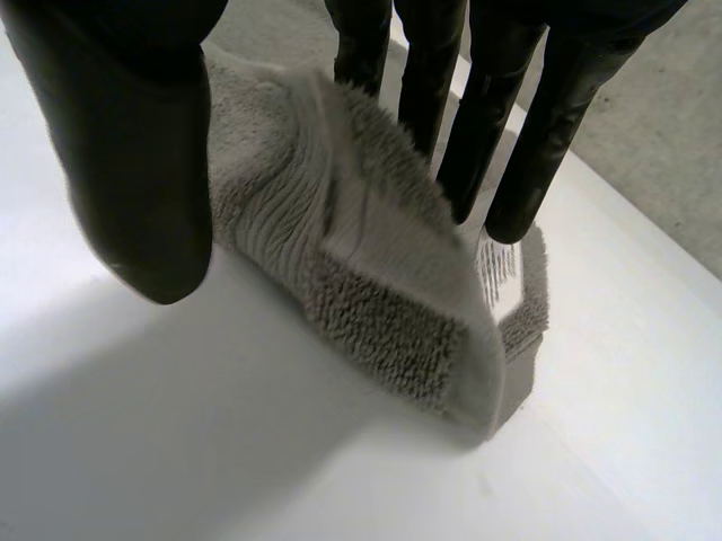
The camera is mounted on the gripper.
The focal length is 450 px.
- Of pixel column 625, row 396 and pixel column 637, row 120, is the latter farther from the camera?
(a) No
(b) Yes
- b
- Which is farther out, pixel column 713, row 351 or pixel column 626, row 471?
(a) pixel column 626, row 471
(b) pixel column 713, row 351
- b
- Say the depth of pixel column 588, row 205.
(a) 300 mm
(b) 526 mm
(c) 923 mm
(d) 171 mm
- b
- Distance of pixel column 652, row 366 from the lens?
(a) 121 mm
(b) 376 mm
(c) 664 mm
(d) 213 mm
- b
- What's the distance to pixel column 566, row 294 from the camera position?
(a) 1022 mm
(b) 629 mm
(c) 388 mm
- c
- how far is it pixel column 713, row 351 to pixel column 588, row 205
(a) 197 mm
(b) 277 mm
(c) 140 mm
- a
